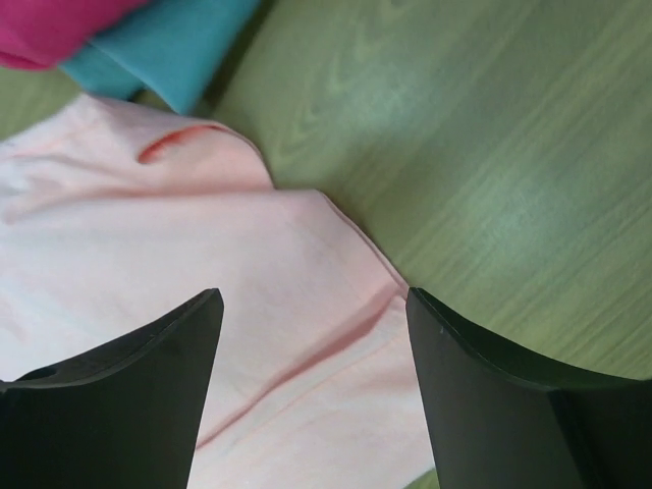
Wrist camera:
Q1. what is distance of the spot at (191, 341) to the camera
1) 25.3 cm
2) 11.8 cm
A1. 2)

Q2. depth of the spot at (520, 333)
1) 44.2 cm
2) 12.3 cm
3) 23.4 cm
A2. 3)

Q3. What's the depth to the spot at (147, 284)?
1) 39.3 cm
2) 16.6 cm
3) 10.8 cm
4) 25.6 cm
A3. 4)

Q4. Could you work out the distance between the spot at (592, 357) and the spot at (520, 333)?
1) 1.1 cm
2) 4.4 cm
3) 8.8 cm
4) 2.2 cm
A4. 2)

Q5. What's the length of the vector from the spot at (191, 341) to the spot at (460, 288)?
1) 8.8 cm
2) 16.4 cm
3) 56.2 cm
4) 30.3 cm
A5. 2)

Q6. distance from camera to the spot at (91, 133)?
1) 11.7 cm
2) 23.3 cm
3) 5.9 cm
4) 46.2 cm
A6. 2)

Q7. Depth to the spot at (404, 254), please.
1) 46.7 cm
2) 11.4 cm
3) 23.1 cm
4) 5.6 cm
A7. 3)

